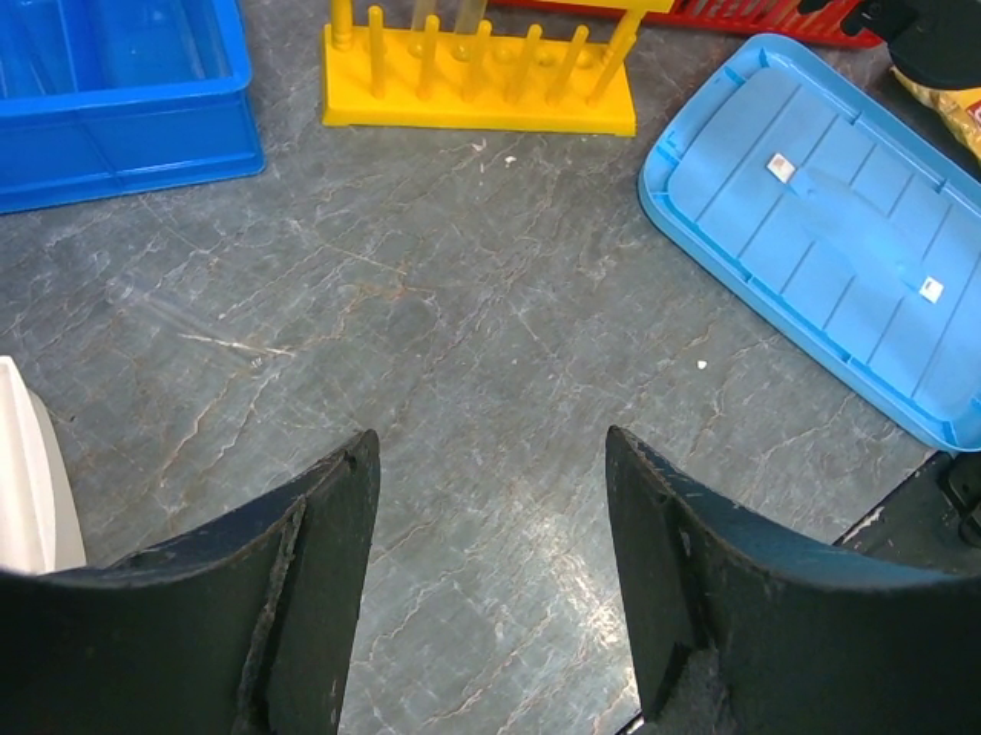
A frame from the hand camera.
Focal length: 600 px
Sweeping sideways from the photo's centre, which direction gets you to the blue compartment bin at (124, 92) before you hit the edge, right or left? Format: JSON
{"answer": "left"}
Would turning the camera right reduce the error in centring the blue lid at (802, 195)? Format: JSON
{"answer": "yes"}
